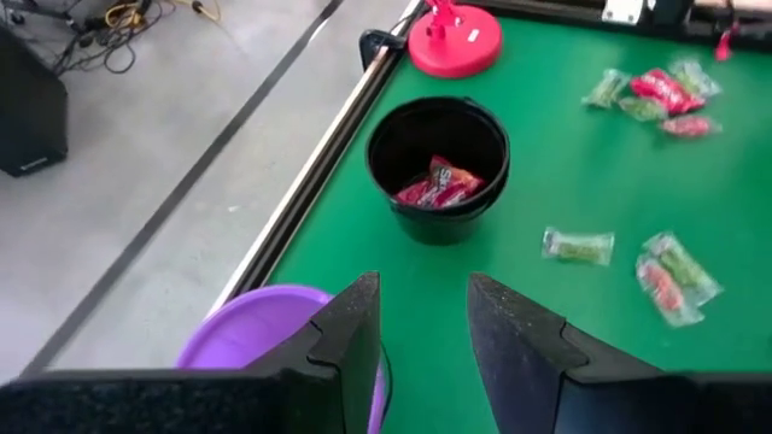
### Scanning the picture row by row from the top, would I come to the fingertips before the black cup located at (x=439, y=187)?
No.

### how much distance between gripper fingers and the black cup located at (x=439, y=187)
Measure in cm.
36.7cm.

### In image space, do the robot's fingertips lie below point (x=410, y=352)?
No.

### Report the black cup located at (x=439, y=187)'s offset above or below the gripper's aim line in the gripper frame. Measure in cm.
6.7cm down.

